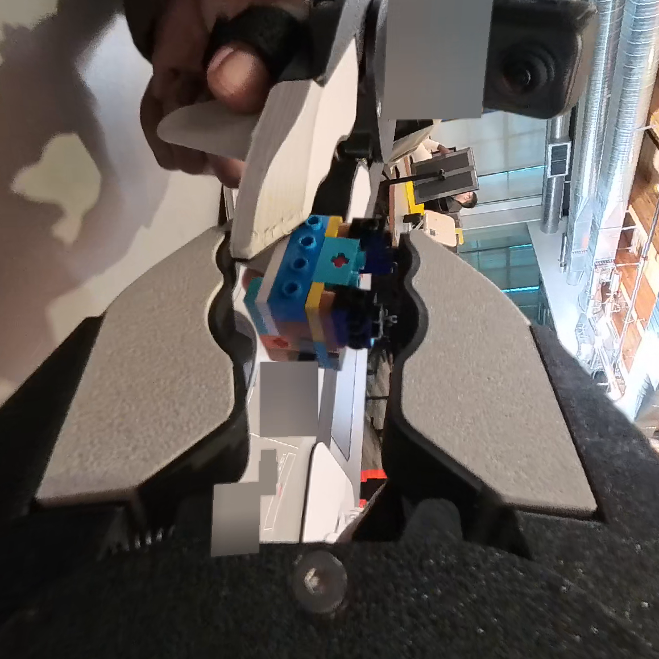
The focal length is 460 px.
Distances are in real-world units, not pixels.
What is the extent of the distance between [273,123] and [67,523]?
0.340ft

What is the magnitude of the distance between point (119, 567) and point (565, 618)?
4.8cm

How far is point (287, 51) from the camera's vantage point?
136 millimetres

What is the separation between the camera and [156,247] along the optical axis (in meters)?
0.256

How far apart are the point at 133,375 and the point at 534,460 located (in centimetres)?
6.5

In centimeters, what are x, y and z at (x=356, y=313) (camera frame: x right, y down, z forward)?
(0.6, -0.5, 11.2)

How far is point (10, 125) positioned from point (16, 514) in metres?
0.174

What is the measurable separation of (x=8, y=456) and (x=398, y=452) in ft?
0.190

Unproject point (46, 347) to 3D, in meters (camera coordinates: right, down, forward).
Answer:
(-0.116, 0.006, 0.188)

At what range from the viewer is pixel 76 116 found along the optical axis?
0.660ft

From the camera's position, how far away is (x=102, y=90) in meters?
0.218

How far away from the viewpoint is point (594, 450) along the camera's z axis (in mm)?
74

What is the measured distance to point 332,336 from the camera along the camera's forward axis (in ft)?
0.396

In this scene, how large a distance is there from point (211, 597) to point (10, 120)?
0.199m

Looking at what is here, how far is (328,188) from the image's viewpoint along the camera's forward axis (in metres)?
0.179

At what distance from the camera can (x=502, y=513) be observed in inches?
2.65

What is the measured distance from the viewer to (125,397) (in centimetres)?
7.7

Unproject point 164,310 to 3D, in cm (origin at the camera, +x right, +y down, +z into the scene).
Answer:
(-3.4, -0.5, 9.3)
